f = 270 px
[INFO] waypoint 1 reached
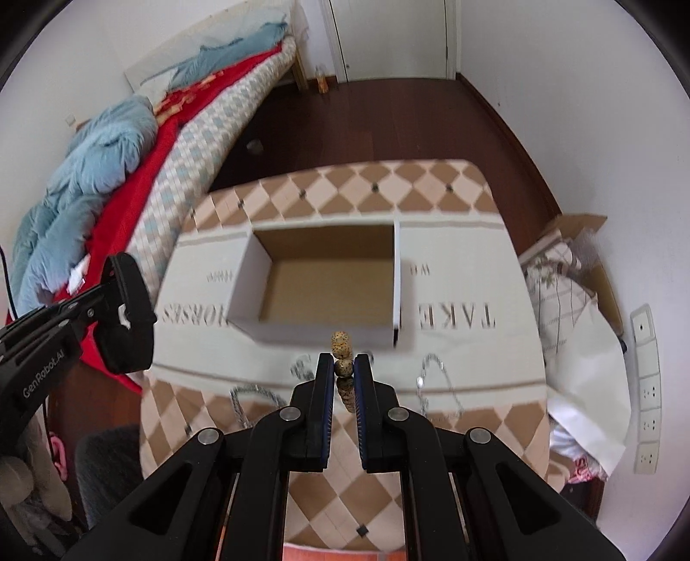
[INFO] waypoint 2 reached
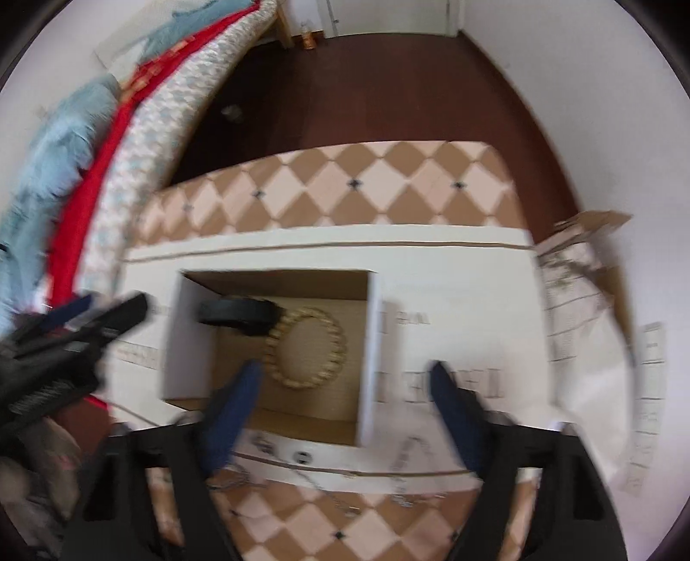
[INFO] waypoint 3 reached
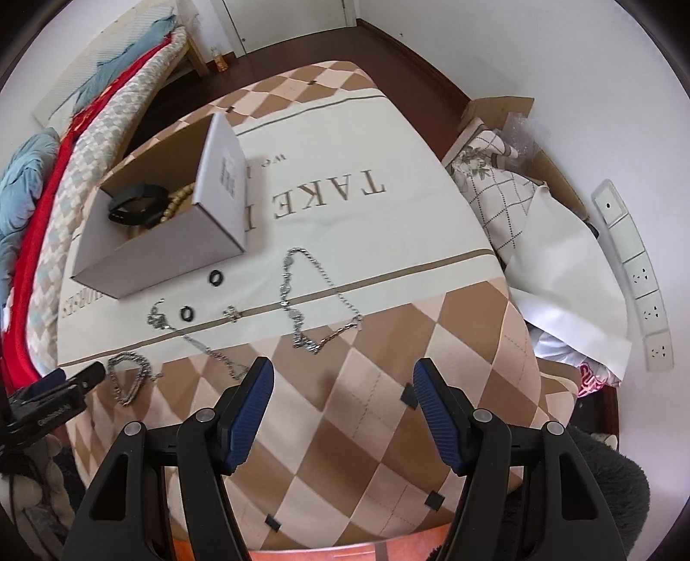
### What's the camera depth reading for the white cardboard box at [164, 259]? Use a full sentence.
The z-distance from the camera to the white cardboard box at [164, 259] is 0.182m.

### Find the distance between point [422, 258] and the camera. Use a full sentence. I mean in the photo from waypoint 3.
From where the picture was taken, point [422, 258] is about 0.190m away.

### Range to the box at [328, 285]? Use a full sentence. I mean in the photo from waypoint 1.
The z-distance from the camera to the box at [328, 285] is 0.337m.

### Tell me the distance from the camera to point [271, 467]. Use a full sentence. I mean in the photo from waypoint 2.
The estimated depth of point [271, 467] from the camera is 0.210m.

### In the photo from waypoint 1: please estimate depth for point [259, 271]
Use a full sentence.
Along the camera's viewing axis, point [259, 271] is 0.332m out.

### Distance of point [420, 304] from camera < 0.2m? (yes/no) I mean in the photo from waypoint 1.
No.

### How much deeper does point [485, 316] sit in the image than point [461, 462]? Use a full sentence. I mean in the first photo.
Along the optical axis, point [485, 316] is offset behind point [461, 462] by 0.227m.

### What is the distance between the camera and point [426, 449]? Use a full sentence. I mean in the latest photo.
Point [426, 449] appears at a camera distance of 0.145m.

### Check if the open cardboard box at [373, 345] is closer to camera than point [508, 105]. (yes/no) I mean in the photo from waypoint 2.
Yes.

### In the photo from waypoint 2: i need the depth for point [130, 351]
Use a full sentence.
The distance between the camera and point [130, 351] comes out to 0.276m.

